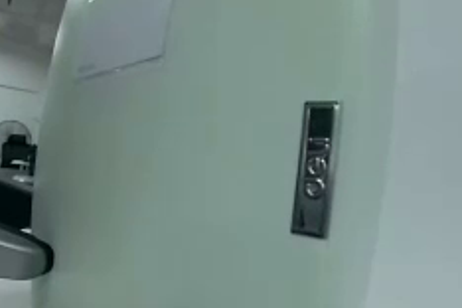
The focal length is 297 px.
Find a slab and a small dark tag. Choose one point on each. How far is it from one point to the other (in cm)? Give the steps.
Slab: pixel (216, 194), depth ≈ 9.6 cm
Small dark tag: pixel (315, 172), depth ≈ 7.9 cm
Difference in the image plane ≈ 2.9 cm
Depth difference = 9.6 − 7.9 = 1.7 cm
Distance = √(difference in the image plane² + depth difference²) = √(2.9² + 1.7²) = 3.4 cm
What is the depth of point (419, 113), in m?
0.429
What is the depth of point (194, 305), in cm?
9.7
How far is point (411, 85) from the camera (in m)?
0.441
